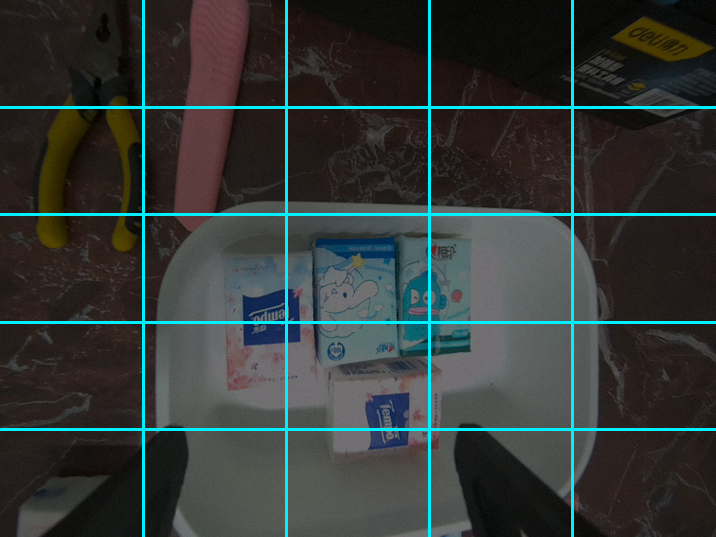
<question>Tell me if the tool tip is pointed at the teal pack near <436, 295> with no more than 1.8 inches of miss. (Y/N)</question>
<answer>N</answer>
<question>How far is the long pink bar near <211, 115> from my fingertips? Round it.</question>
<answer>7 inches</answer>
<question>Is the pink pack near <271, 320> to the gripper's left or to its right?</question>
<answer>Left</answer>
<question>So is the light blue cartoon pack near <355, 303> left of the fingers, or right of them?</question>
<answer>Right</answer>
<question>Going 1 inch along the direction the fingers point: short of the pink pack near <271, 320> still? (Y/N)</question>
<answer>Y</answer>
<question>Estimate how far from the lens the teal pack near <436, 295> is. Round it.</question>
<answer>8 inches</answer>
